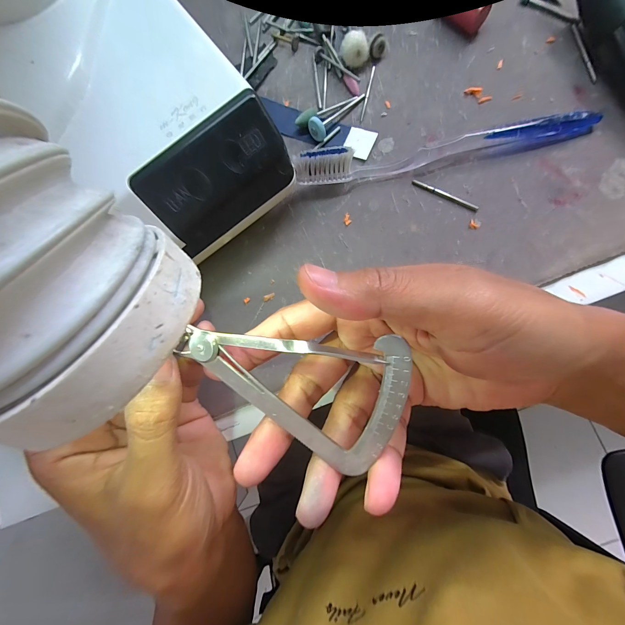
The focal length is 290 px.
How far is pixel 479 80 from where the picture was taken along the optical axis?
0.638 ft

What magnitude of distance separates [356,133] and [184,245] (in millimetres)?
138

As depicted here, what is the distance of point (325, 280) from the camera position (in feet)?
0.319

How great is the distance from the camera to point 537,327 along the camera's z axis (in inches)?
3.57

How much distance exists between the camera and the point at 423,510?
0.975 ft

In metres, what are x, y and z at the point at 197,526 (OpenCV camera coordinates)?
(-0.051, 0.095, 0.128)

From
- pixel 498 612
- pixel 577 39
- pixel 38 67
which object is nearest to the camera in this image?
pixel 38 67

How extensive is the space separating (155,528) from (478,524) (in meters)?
0.289

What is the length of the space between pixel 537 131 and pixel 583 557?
31.0 centimetres

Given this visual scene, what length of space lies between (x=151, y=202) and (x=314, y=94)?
0.474 ft

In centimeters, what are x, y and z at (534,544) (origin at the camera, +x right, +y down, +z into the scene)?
(18.3, 19.1, 23.7)

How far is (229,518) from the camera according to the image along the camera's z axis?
0.543ft

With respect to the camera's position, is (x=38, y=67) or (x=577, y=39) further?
(x=577, y=39)

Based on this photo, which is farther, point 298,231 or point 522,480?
point 522,480

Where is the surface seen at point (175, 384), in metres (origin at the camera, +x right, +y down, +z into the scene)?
(-0.058, 0.030, 0.121)

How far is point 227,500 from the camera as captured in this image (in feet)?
0.532

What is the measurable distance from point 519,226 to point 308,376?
0.531ft

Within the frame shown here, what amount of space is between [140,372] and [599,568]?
1.100ft

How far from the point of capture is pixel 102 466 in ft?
0.405

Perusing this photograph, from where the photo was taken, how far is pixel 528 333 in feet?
0.296

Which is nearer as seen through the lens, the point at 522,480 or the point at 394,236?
the point at 394,236

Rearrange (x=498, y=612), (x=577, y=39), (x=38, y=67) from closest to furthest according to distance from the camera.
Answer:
(x=38, y=67) → (x=498, y=612) → (x=577, y=39)

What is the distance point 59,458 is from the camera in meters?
0.119
